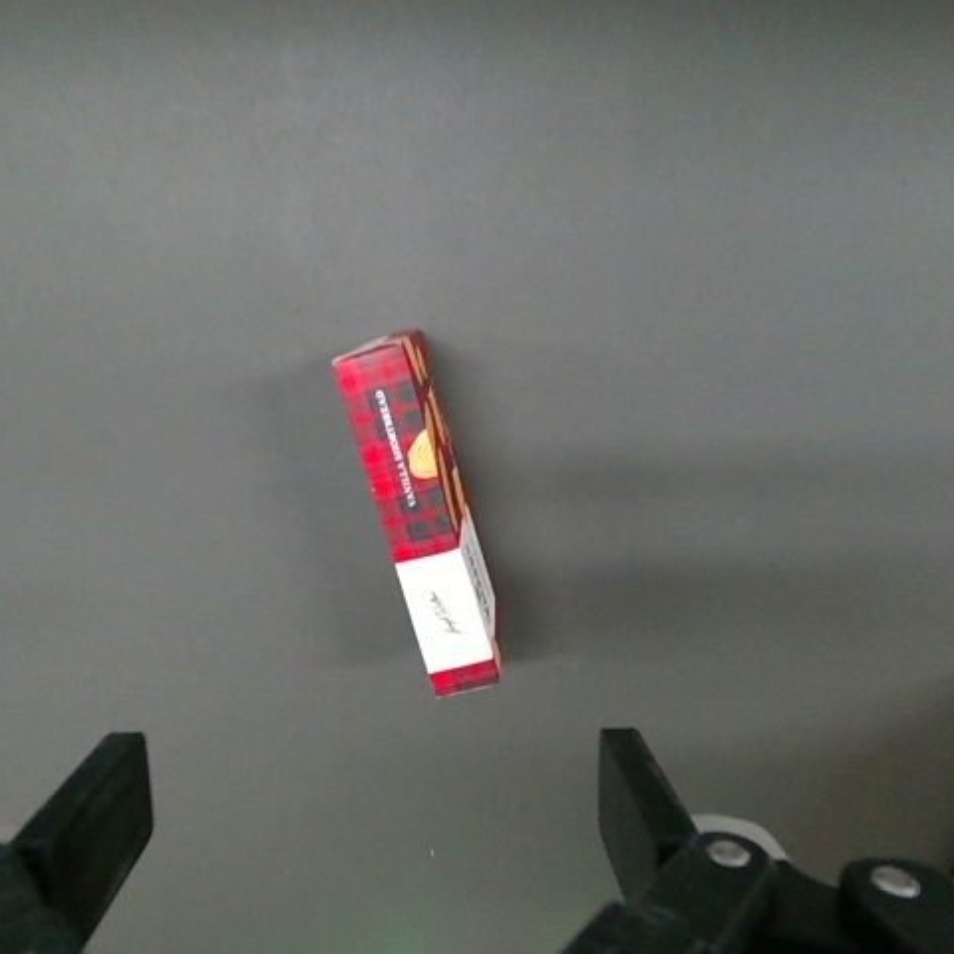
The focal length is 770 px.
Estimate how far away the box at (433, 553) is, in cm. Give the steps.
True span: about 21.2 cm
Edges: (375, 341), (470, 688)
Span in the image = sqrt((470 - 375)^2 + (688 - 341)^2) = 360 px
Distance from the camera = focal length * true span / span in the image = 770 * 21.2 / 360 = 45.3 cm
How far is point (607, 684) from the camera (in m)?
0.568
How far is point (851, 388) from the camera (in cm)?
50.3
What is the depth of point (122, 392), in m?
0.535
